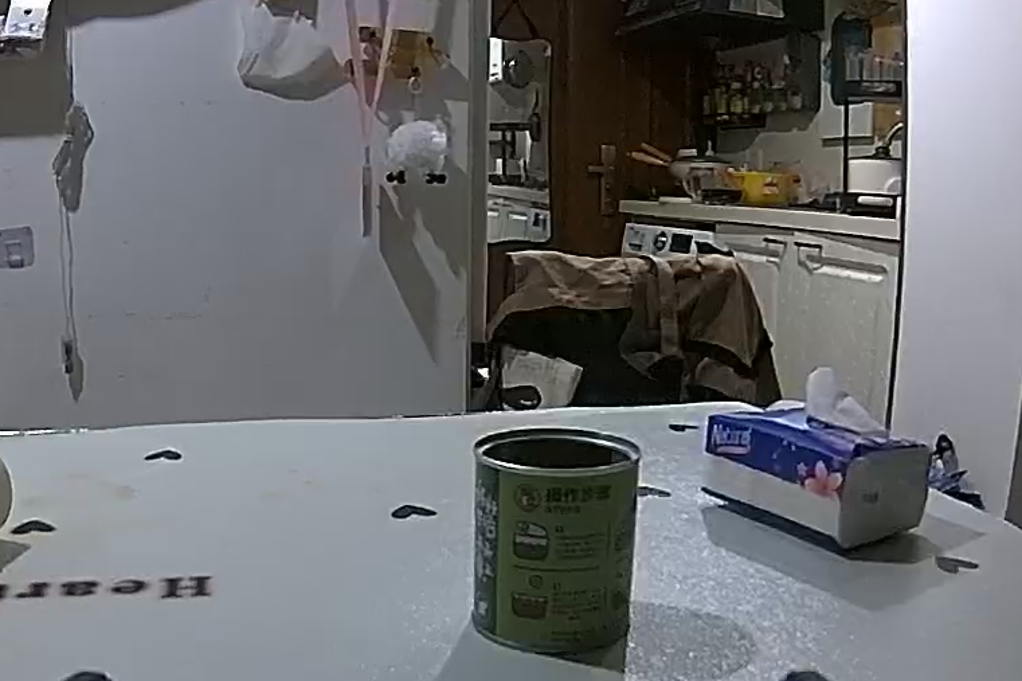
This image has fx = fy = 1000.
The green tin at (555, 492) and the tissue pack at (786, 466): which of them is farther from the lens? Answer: The tissue pack
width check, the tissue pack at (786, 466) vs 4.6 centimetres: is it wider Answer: Yes
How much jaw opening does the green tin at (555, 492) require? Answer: 6.9 centimetres
